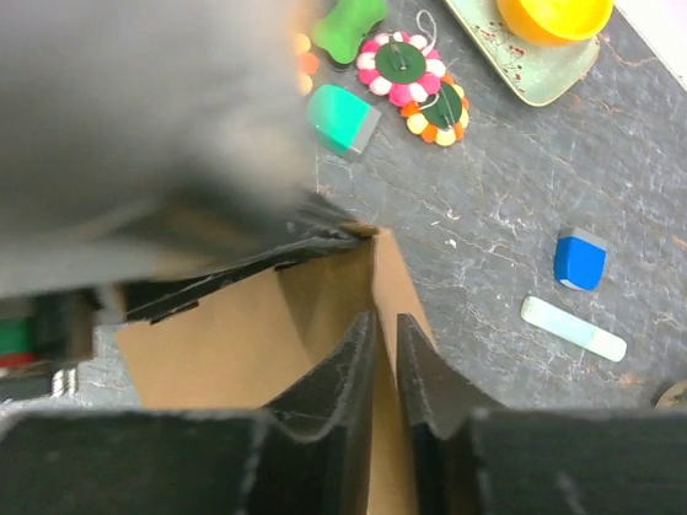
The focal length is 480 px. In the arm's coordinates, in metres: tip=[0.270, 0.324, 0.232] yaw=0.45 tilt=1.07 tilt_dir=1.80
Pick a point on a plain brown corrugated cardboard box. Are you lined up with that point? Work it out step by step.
Plain brown corrugated cardboard box: at (230, 352)
Where the gripper would land if lowered straight down: (372, 322)
Offset right in the picture ≈ -0.041 m
Offset up in the picture ≈ -0.010 m
Picture right, in the arm's axes = (cos(yaw), sin(yaw)) = (cos(0.45), sin(0.45)) = (0.900, 0.435)
Picture up, in the arm's axes = (-sin(yaw), cos(yaw)) = (-0.435, 0.900)
Move = offset right * picture right + offset up * picture up = -0.041 * (0.900, 0.435) + (-0.010) * (-0.435, 0.900) = (-0.033, -0.027) m
Target = tip + move = (0.270, 0.324) + (-0.033, -0.027) = (0.237, 0.297) m
Length of the move = sqrt((-0.033)^2 + (-0.027)^2) = 0.043 m
Lined up (within 0.02 m)? 0.043 >= 0.02, so no
